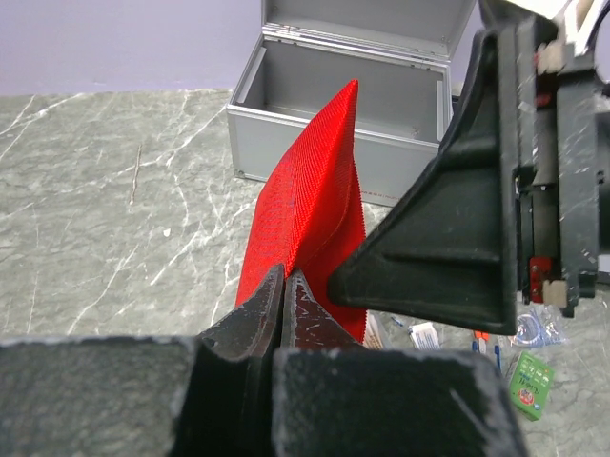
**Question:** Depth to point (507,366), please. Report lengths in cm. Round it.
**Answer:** It's about 40 cm away.

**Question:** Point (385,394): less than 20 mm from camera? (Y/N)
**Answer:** N

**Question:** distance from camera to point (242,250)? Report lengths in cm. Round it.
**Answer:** Approximately 45 cm.

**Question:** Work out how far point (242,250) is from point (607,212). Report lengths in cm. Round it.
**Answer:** The distance is about 37 cm.

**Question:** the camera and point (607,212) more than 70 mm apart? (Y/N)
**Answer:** Y

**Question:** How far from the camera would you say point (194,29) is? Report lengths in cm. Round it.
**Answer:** Maybe 52 cm.

